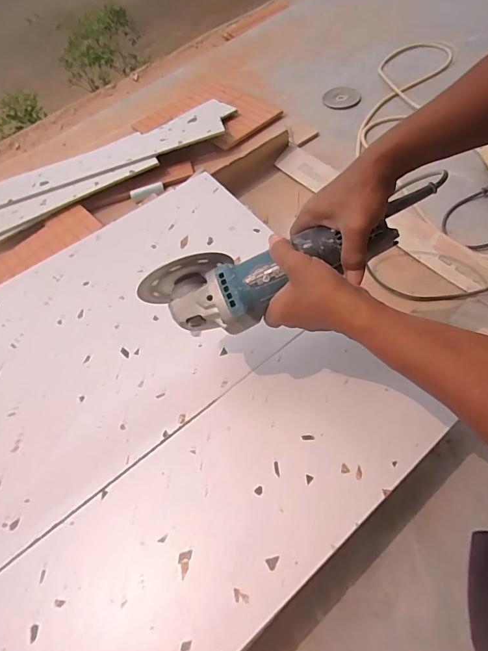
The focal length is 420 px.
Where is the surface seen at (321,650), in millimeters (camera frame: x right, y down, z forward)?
(89, 332, 508)

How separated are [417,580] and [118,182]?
0.849 metres

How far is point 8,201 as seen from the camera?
937 mm

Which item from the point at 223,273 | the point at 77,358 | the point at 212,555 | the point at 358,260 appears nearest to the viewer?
the point at 358,260

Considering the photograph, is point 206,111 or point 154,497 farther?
point 206,111

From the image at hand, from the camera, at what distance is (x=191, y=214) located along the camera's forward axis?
28.40 inches

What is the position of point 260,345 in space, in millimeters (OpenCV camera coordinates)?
(25, 19, 568)

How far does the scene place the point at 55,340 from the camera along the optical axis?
0.650 meters

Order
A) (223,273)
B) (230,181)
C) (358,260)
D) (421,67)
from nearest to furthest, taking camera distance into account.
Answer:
1. (358,260)
2. (223,273)
3. (230,181)
4. (421,67)

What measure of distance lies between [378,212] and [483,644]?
0.991 feet

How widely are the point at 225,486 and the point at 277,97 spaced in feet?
3.217

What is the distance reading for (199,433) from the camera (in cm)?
53.5

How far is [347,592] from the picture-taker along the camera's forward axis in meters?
0.521

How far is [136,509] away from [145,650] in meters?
0.114

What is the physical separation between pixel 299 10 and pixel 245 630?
5.837ft

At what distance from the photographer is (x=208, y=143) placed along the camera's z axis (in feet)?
3.041

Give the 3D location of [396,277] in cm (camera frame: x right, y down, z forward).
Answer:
(26.0, -8.4, 68.0)

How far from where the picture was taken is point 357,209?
370mm

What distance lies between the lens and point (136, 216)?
29.43 inches

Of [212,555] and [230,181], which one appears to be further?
[230,181]

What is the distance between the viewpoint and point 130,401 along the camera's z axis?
0.573m

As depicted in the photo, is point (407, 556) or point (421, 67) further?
point (421, 67)

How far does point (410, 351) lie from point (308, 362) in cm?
22.4
